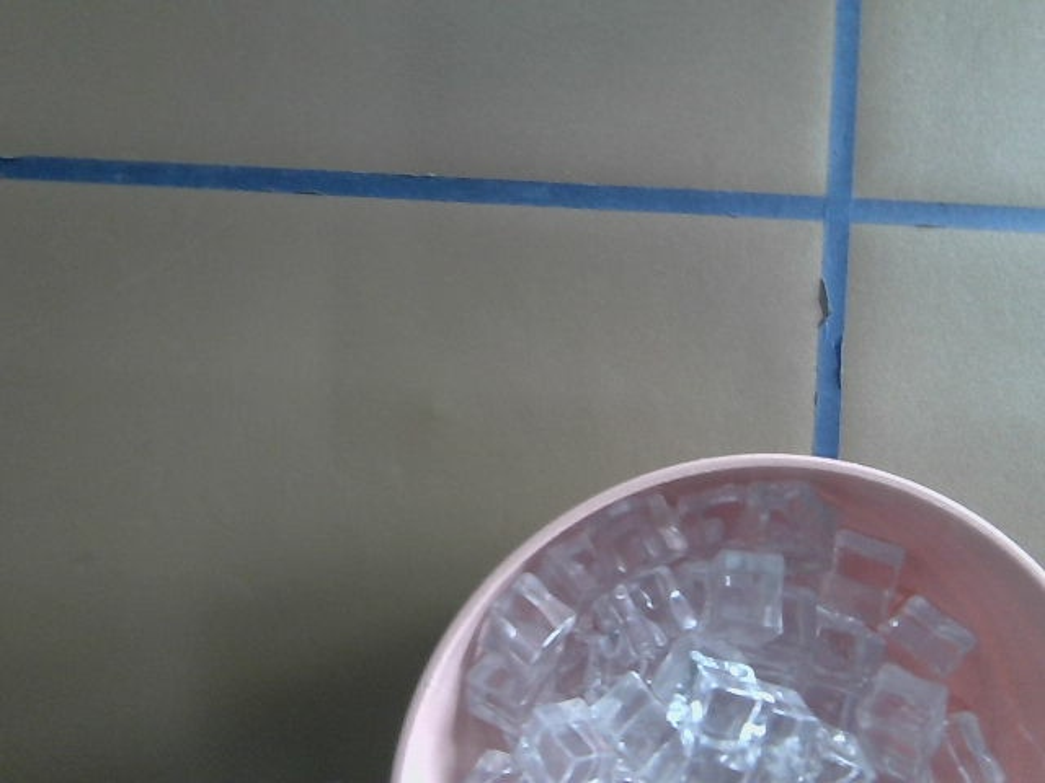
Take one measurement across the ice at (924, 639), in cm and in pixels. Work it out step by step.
Actual span ≈ 1.9 cm
Edge pixels: (910, 658), (944, 614)
Span in the image = √((944 - 910)² + (658 - 614)²) = 56 px
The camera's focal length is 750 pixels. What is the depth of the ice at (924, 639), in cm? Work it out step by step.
Depth = focal length × actual span / span in the image = 750 × 1.9 / 56 = 25.4 cm
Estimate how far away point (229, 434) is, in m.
0.302
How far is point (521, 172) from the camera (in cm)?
30.5
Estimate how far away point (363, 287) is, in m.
0.304
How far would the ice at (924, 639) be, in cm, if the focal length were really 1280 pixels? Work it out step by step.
Depth = focal length × actual span / span in the image = 1280 × 1.9 / 56 = 43.4 cm
